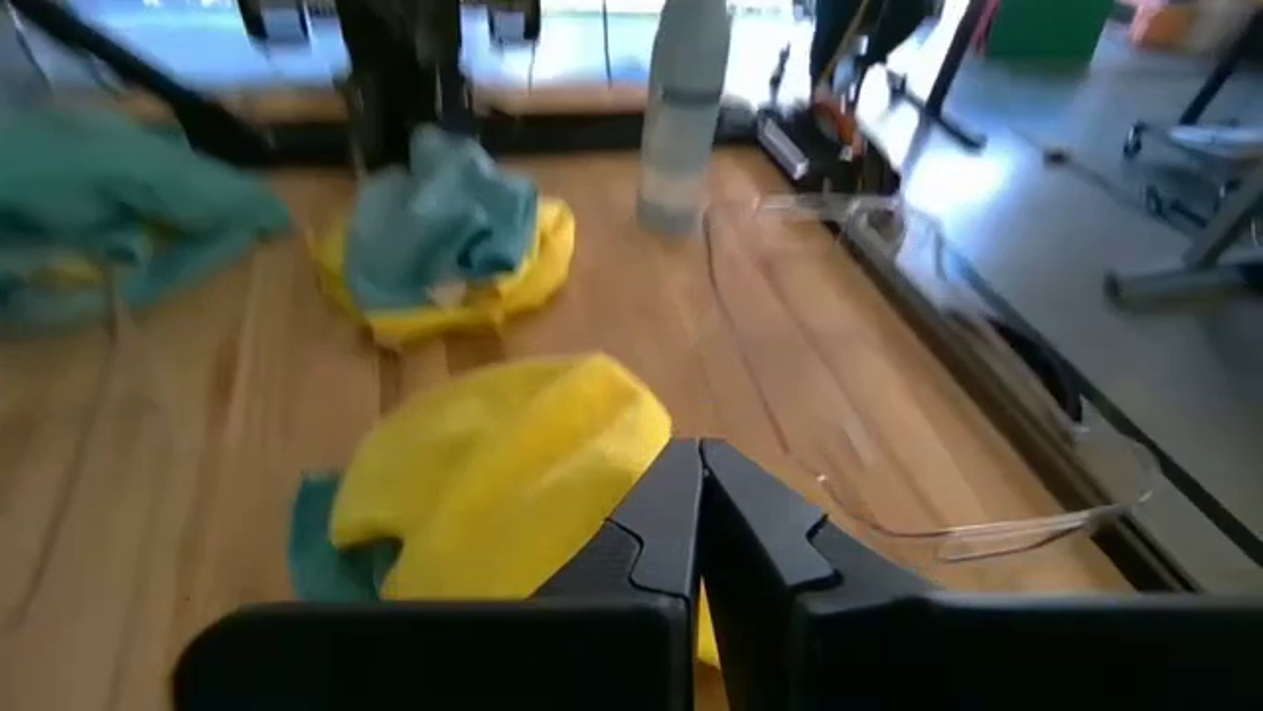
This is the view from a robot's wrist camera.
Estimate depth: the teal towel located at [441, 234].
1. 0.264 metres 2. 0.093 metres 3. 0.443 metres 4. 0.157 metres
3. 0.443 metres

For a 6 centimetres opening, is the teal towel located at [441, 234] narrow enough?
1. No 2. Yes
1. No

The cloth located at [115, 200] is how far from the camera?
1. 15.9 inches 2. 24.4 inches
1. 15.9 inches

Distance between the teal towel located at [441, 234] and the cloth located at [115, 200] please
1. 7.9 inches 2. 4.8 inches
1. 7.9 inches

